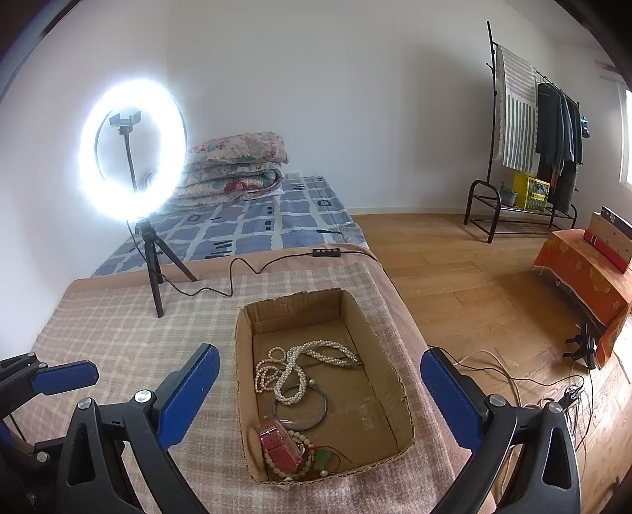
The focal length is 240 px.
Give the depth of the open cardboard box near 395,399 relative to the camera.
Roughly 247 mm.
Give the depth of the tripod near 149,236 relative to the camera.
Roughly 414 mm.
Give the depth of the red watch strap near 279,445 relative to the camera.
Roughly 189 mm.
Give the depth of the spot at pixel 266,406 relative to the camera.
Roughly 280 mm.
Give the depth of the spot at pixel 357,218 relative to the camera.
Roughly 1724 mm.
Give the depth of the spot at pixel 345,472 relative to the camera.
Roughly 168 mm.
